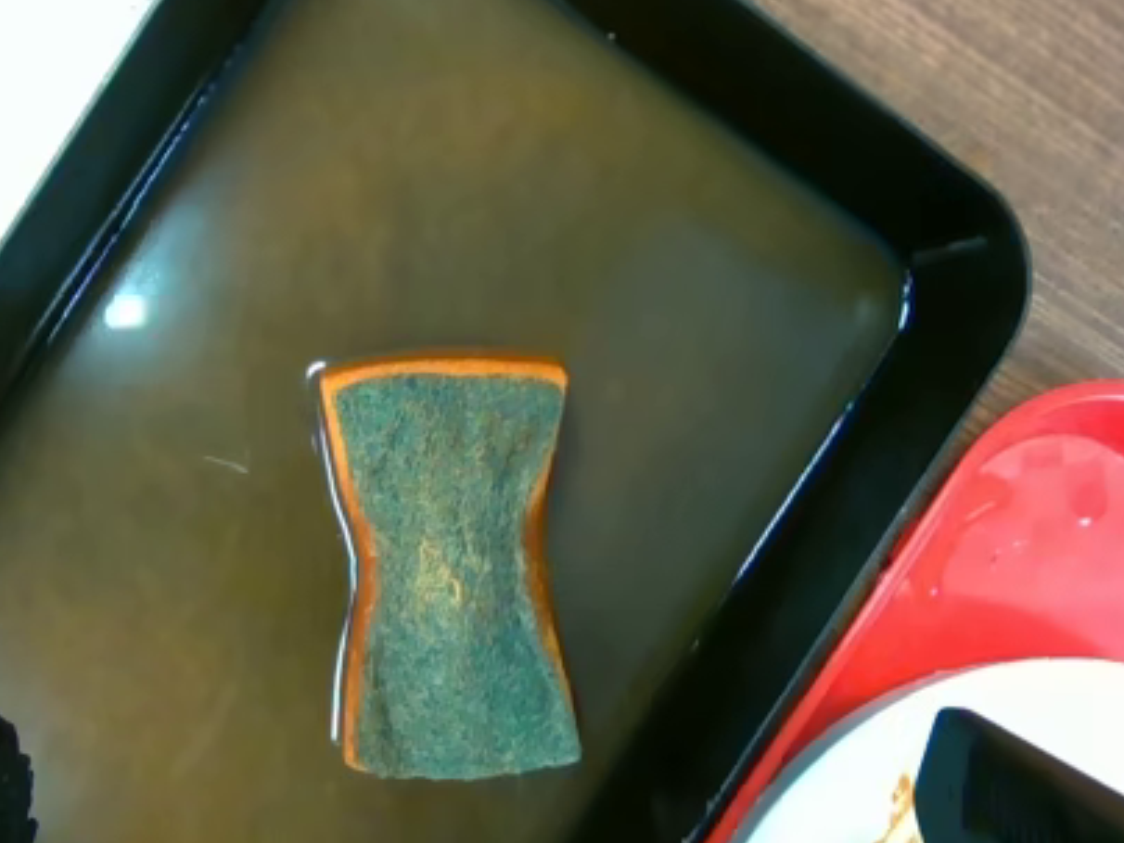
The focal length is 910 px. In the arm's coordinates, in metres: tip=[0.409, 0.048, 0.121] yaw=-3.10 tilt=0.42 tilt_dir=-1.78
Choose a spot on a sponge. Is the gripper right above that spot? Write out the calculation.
Sponge: at (449, 566)
Going straight down, the gripper lands at: (416, 574)
Error right in the picture ≈ 0.007 m
Error up in the picture ≈ 0.003 m
Picture right, in the arm's axes = (cos(yaw), sin(yaw)) = (cos(-3.10), sin(-3.10)) = (-0.999, -0.042)
Picture up, in the arm's axes = (-sin(yaw), cos(yaw)) = (0.042, -0.999)
Move = error right × picture right + error up × picture up = 0.007 × (-0.999, -0.042) + 0.003 × (0.042, -0.999) = (-0.007, -0.003) m
New position = tip + move = (0.409, 0.048) + (-0.007, -0.003) = (0.402, 0.045) m
Length of the move = √((-0.007)² + (-0.003)²) = 0.008 m
Lined up (within 0.02 m)? 0.008 < 0.02, so yes
